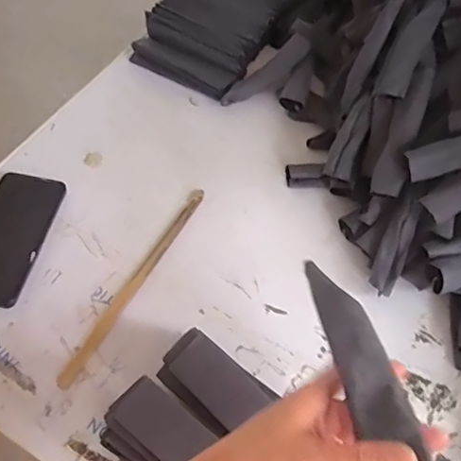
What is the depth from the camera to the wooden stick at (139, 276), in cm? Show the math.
Edge pixels: (201, 190), (59, 388)
Physical size across the view ~ 26.5 cm
Size in the image = sqrt((201 - 59)**2 + (388 - 190)**2) = 244 px
Focal length ~ 530 px
Distance from the camera = focal length * physical size / size in the image = 530 * 26.5 / 244 = 57.6 cm
